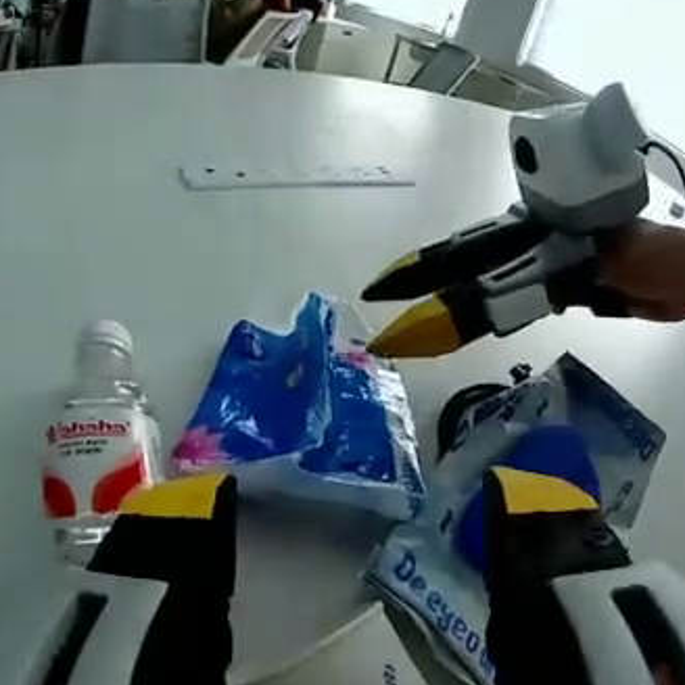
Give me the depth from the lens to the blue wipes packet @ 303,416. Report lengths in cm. Roughly 18.9 centimetres.
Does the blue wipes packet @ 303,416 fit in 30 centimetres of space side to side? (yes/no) Yes.
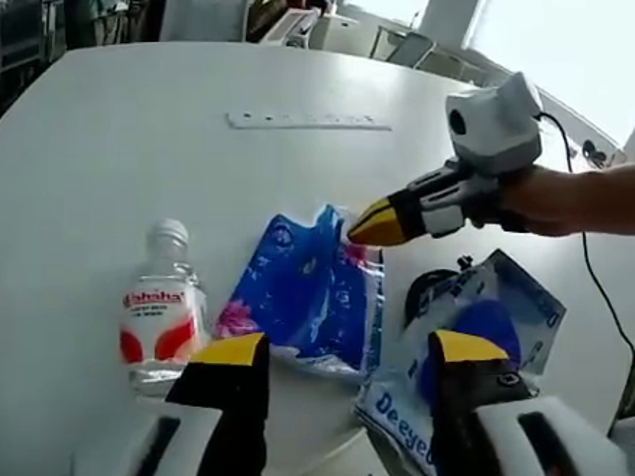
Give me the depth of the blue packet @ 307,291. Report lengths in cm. Roughly 21.3 centimetres.
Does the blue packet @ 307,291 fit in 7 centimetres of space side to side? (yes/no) No.
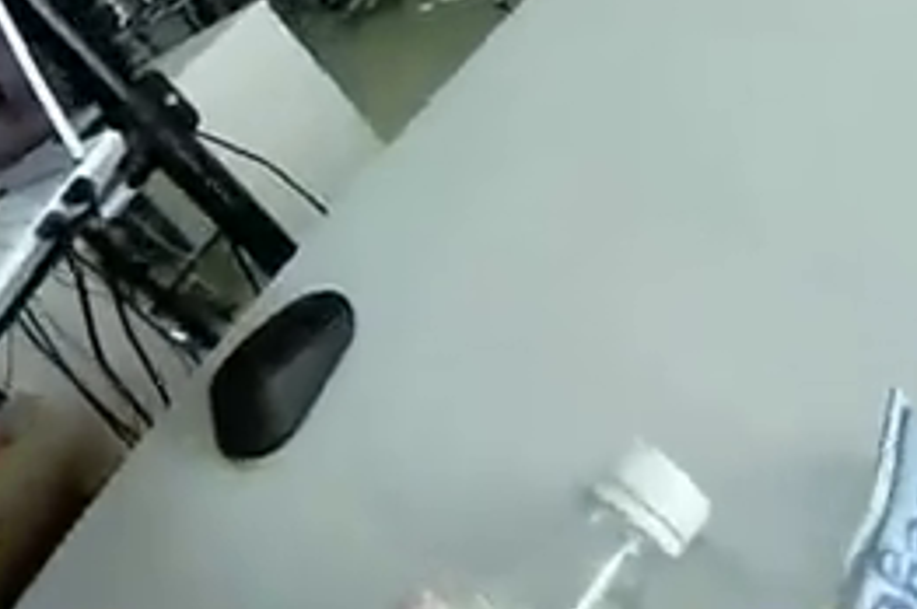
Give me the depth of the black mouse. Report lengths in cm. Roughly 35.3 centimetres.
